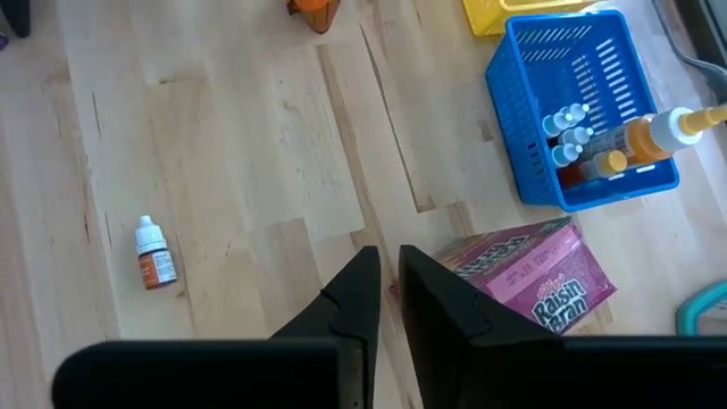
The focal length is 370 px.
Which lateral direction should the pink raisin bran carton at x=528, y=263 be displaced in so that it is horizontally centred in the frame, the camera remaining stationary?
left
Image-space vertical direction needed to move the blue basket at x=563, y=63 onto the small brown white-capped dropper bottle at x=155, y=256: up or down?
down
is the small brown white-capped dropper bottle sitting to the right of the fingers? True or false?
false
